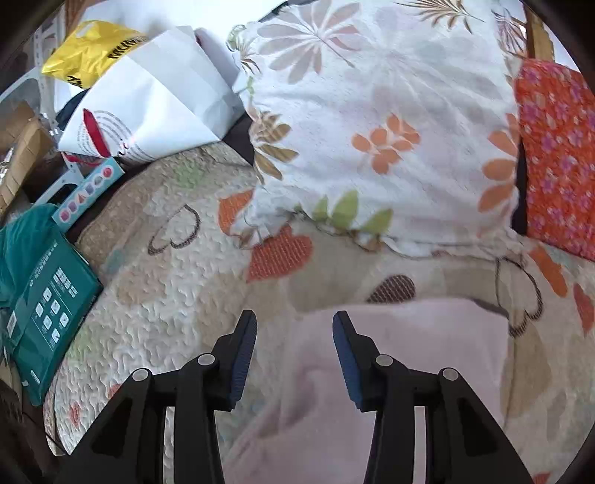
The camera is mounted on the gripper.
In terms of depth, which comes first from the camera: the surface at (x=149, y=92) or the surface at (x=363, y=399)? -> the surface at (x=363, y=399)
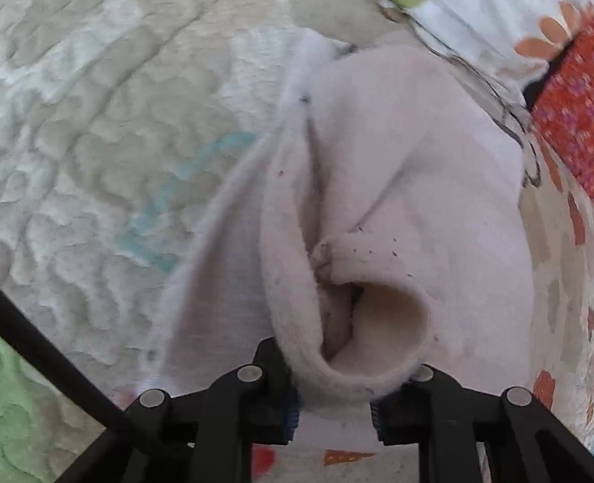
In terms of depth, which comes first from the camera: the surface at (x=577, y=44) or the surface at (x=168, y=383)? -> the surface at (x=168, y=383)
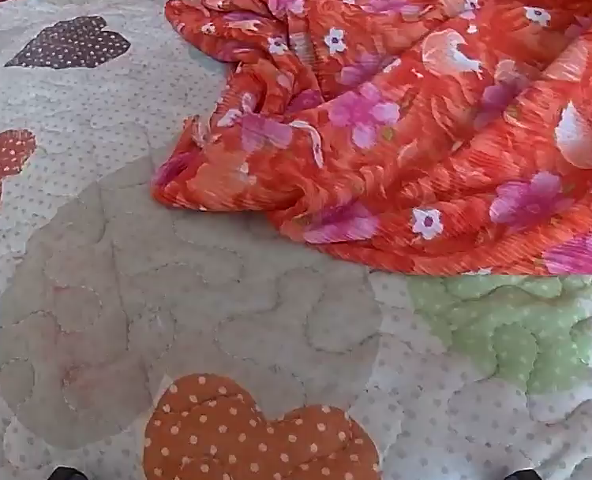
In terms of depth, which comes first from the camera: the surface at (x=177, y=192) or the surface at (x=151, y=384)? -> the surface at (x=151, y=384)
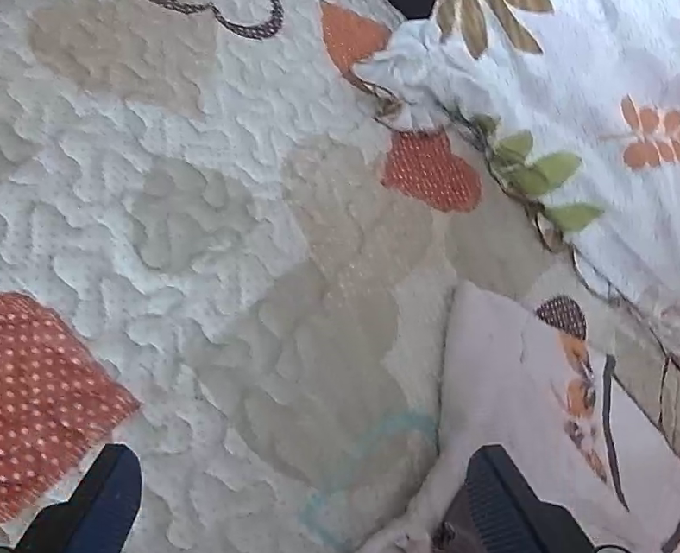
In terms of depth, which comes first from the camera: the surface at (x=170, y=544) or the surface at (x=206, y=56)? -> the surface at (x=170, y=544)
